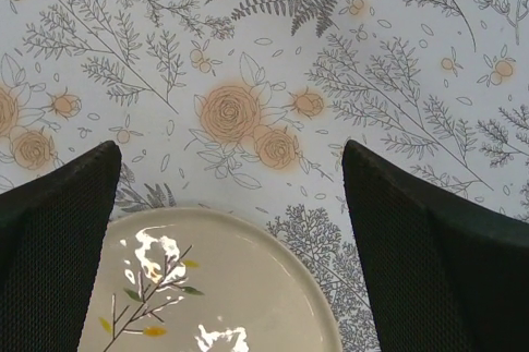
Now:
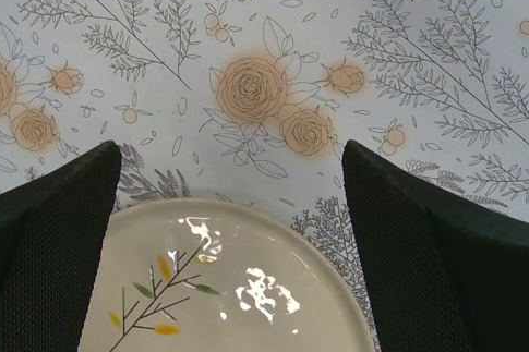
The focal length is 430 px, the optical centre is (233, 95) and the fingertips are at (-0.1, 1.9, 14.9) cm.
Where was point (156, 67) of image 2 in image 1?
[147, 93]
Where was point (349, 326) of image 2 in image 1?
[319, 320]
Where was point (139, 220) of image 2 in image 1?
[130, 229]
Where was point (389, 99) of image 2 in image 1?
[344, 121]
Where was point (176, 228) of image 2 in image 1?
[163, 235]
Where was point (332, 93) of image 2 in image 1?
[297, 115]
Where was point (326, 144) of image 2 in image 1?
[293, 159]
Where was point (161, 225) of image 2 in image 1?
[150, 233]
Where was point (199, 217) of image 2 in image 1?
[184, 224]
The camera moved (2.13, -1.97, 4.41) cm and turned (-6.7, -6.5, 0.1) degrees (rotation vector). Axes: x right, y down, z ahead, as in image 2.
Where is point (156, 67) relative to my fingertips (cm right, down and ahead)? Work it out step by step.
In image 1: (147, 93)
Lens distortion: small
Corrected for the turn = (147, 93) rotated by (6.7, 6.5, -0.1) degrees = (196, 43)
Shift in x = 196 - 156 = 40 px
Pixels from centre = 196 - 233 = -37 px
Depth = (focal length * move right - pixels from centre * move ahead) / shift = (430 * 2.13 - (-37) * 4.41) / 40 = (915.9 - (-163.17)) / 40 = 1079.07 / 40 = 27.0 cm
Right of the camera = (x - centre x) * depth / focal length = (156 - 233) * 27.0 / 430 = -4.8 cm
Down from the camera = (y - centre y) * depth / focal length = (67 - 95) * 27.0 / 430 = -1.8 cm
From the fingertips = (right, down, depth) - fingertips = (-4.8, -1.8, 27.0) - (-0.1, 1.9, 14.9) = (-4.7, -3.7, 12.1) cm
If I closed now, would that point be between the fingertips? no
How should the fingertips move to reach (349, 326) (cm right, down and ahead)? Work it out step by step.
In image 1: (319, 320)
Lens distortion: small
Corrected for the turn = (319, 320) rotated by (6.7, 6.5, -0.1) degrees = (366, 265)
Shift in y = 265 - 326 = -61 px
Pixels from centre = 265 - 95 = 170 px
Depth = (focal length * move down - pixels from centre * move ahead) / shift = (430 * (-1.97) - 170 * 4.41) / (-61) = (-847.1 - 749.7) / (-61) = -1596.8 / (-61) = 26.2 cm
Right of the camera ≈ 7.2 cm
Down from the camera ≈ 14.3 cm
From the fingertips = (right, down, depth) - fingertips = (7.2, 14.3, 26.2) - (-0.1, 1.9, 14.9) = (7.3, 12.4, 11.3) cm
If I closed now, would that point be between the fingertips? no
